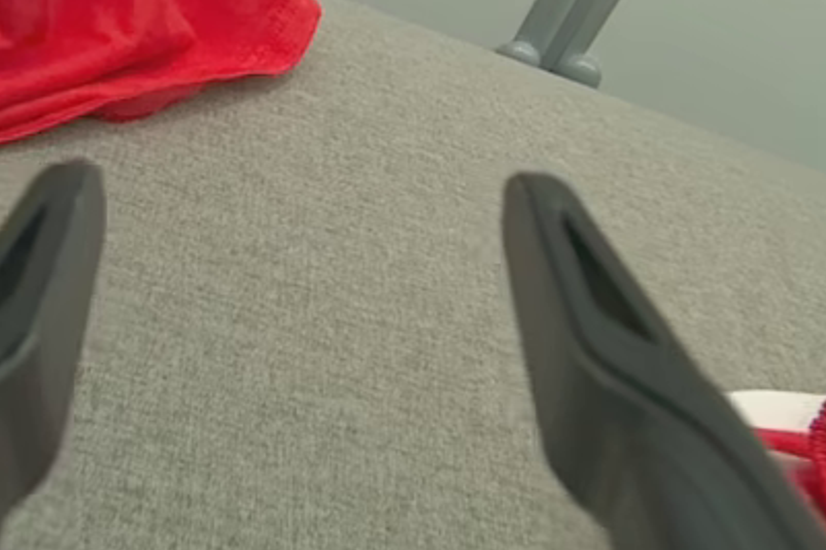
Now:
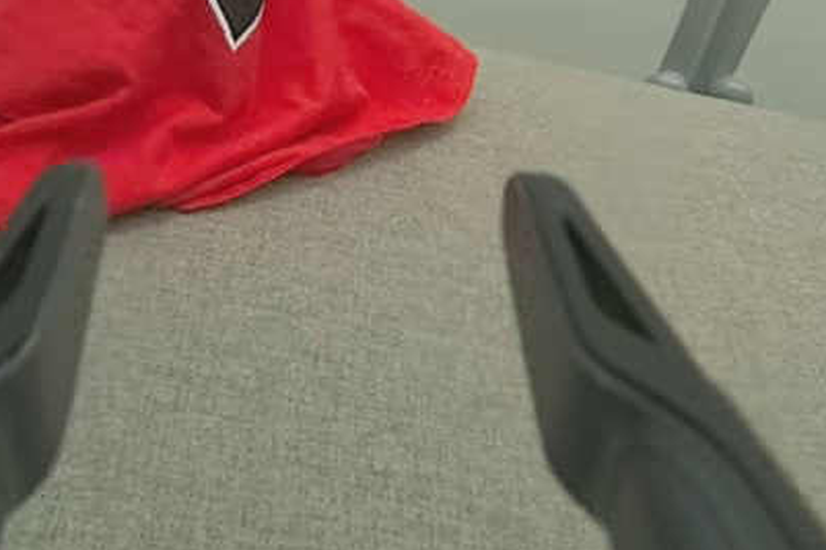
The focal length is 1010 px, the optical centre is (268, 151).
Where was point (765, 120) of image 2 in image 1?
[611, 109]
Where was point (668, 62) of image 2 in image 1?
[522, 34]
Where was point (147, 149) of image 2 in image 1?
out of view
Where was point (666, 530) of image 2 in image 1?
on the gripper
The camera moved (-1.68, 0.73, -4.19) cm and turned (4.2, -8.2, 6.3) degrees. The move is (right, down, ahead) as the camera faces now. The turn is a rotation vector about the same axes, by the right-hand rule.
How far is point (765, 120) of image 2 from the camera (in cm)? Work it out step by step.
In image 1: (611, 109)
Lens distortion: small
Without the rotation = (611, 109) rotated by (-4.2, 8.2, -6.3) degrees = (778, 135)
Parallax in y = 135 − 120 = 15 px
Pixels from centre = 135 − 151 = -16 px
Depth = (focal length × move down − pixels from centre × move ahead) ÷ parallax = (1010 × 0.73 − (-16) × (-4.19)) ÷ 15 = (737.3 − 67.04) ÷ 15 = 670.26 ÷ 15 = 44.7 cm
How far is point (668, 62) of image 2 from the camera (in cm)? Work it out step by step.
In image 1: (522, 34)
Lens distortion: small
Without the rotation = (522, 34) rotated by (-4.2, 8.2, -6.3) degrees = (669, 68)
Parallax in y = 68 − 62 = 6 px, too small to triangulate
Estimated depth ≈ 79.4 cm
